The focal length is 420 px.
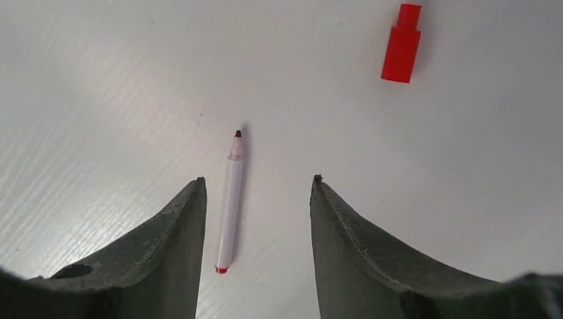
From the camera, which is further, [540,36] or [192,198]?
[540,36]

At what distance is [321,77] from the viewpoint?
0.203 m

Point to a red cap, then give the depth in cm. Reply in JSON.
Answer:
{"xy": [402, 54], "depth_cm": 18.5}

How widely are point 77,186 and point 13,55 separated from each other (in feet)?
0.277

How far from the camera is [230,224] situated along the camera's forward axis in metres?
0.238

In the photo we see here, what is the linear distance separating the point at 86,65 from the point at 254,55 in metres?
0.096

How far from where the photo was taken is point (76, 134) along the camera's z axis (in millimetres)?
239

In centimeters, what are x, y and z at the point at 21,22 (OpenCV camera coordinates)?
(-14.6, -7.6, 22.2)

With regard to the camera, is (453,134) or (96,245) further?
(96,245)

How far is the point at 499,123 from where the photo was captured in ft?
0.642

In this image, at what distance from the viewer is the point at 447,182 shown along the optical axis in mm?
209

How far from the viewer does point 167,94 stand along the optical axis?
220 millimetres

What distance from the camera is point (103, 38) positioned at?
0.216 m

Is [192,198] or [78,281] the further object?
[192,198]

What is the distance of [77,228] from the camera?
10.29 inches

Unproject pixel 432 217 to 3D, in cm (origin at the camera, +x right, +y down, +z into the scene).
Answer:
(7.6, 2.9, 21.6)

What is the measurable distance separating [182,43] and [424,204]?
0.486ft
